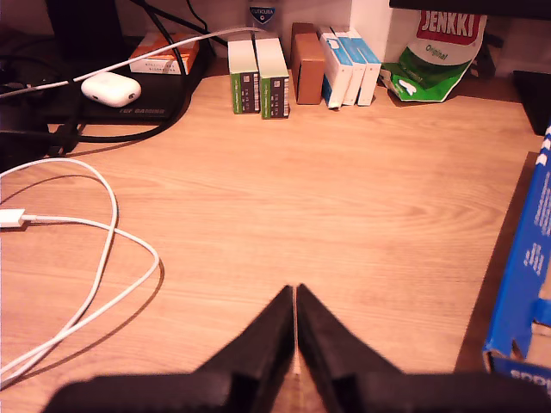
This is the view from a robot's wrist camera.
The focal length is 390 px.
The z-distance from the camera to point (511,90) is 52 cm.
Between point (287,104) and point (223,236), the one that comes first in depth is point (223,236).
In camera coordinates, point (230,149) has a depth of 40 cm.
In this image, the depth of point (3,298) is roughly 26 cm.
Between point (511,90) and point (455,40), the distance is 11 cm.
